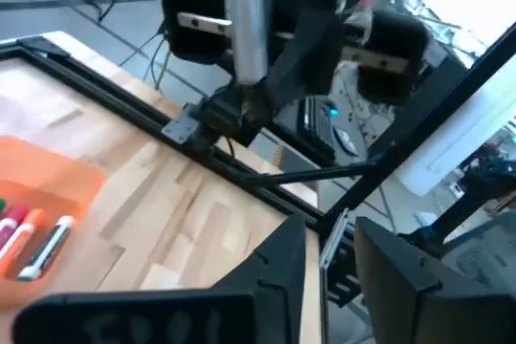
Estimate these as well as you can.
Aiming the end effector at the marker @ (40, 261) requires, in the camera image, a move down.
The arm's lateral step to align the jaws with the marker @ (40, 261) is 12.6 inches to the left.
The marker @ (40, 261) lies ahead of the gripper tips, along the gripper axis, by 8.1 inches.
